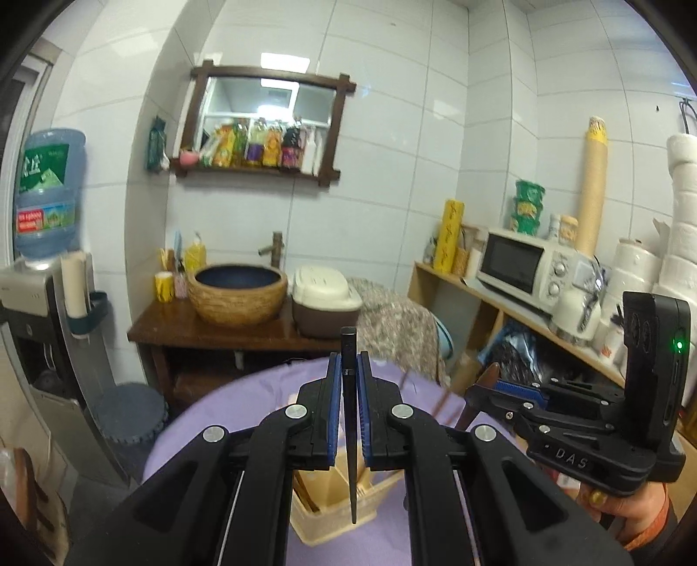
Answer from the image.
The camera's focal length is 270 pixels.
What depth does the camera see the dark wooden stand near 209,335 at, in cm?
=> Maybe 77.1 centimeters.
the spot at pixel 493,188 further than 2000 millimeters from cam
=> no
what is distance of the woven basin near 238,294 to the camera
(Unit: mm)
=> That's 780 millimeters.
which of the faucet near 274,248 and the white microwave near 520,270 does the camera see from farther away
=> The faucet is farther.
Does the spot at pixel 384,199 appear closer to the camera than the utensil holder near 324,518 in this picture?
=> no
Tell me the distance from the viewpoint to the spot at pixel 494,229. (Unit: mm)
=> Maybe 1010 millimeters.
